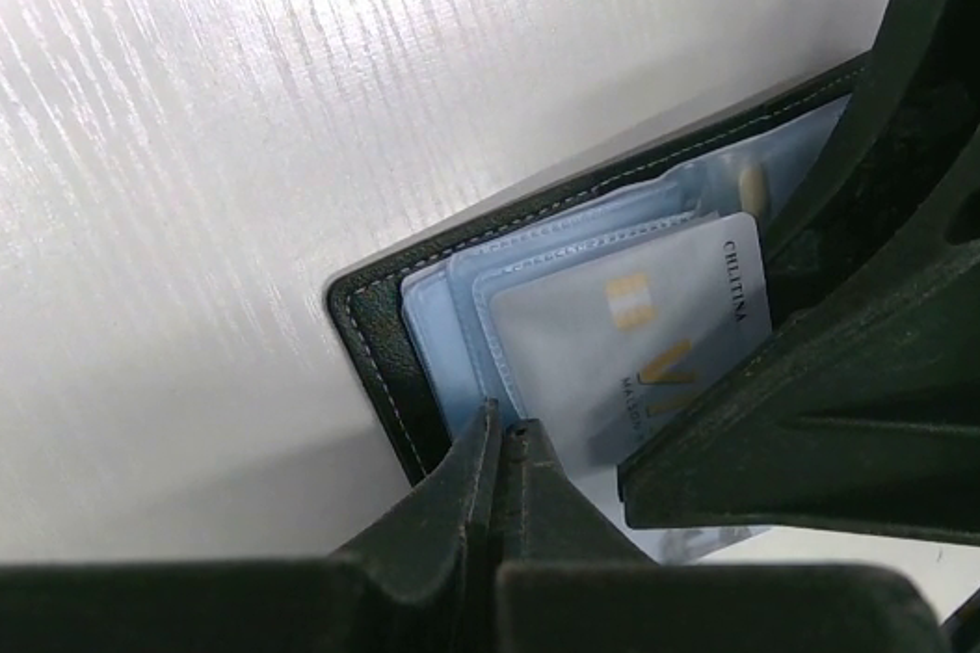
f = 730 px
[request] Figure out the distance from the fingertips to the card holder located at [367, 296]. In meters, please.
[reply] 0.041
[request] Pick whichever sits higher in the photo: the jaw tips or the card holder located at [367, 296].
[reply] the card holder located at [367, 296]
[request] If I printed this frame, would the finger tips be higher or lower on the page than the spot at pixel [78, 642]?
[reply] higher
